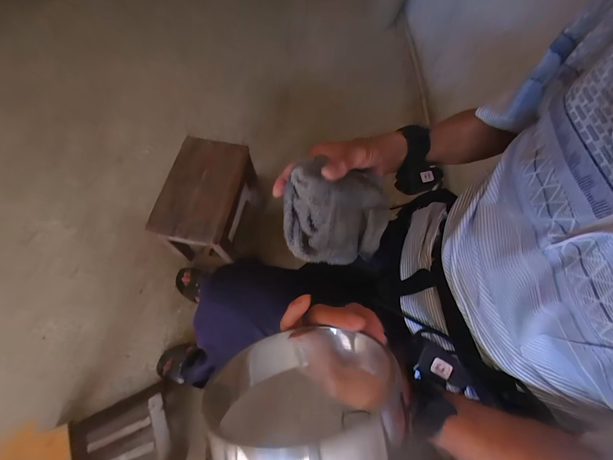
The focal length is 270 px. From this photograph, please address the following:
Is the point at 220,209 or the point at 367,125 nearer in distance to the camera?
the point at 220,209

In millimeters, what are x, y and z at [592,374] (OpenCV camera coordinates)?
(228, 115, 218)

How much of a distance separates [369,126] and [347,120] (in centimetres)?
11.7

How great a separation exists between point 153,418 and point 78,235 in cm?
88.7

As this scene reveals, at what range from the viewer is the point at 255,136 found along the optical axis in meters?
1.220

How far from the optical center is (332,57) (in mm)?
601

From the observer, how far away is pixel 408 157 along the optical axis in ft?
1.290

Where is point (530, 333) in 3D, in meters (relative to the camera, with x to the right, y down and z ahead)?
(0.224, 0.103, 0.273)

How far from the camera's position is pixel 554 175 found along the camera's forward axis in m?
0.222

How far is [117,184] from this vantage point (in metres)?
1.274

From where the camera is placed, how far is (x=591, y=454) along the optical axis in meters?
0.255

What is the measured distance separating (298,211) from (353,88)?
0.601 metres

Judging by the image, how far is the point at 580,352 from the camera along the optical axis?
8.73 inches

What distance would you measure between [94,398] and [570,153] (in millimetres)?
1239

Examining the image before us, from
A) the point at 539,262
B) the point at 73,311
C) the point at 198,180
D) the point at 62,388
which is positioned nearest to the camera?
the point at 539,262

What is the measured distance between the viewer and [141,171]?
129.6cm

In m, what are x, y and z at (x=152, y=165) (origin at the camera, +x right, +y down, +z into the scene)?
(-0.736, -0.307, 1.303)

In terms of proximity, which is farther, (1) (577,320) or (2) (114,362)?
(2) (114,362)

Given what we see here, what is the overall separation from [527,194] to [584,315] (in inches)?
4.22

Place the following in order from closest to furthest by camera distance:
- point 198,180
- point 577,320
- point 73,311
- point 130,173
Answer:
point 577,320 → point 198,180 → point 73,311 → point 130,173

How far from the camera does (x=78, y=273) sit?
1019 mm

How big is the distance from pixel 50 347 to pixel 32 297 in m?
0.233

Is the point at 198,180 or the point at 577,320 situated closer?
the point at 577,320
